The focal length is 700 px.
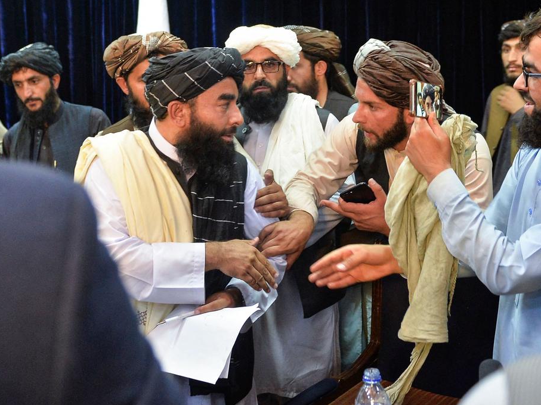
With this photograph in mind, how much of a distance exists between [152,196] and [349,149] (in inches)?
37.9

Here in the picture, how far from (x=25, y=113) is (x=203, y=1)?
2021 millimetres

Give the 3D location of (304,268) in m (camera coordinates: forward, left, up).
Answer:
(3.08, -0.15, -0.29)

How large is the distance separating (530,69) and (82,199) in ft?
4.99

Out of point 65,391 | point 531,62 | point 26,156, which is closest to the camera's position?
point 65,391

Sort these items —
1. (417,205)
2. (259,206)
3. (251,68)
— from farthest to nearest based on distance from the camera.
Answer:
1. (251,68)
2. (259,206)
3. (417,205)

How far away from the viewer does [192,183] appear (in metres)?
2.52

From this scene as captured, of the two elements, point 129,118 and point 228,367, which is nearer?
point 228,367

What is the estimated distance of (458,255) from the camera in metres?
1.93

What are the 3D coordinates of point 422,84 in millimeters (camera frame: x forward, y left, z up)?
(2164, -468, 364)

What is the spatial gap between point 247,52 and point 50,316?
2917mm

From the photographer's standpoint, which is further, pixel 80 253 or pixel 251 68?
pixel 251 68

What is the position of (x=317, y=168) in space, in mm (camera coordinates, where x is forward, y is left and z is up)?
(3004, -199, 144)

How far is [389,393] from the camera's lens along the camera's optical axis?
2201 millimetres

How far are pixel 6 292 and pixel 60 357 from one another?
83mm

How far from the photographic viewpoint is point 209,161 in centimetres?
251

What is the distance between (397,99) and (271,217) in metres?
0.66

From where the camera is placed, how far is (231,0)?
20.1 feet

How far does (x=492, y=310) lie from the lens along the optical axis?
240 centimetres

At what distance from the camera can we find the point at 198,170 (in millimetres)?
2502

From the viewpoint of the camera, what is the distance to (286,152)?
3.27 m

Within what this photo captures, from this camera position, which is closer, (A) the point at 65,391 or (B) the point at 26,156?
(A) the point at 65,391

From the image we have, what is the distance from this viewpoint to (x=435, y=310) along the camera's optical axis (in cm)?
215
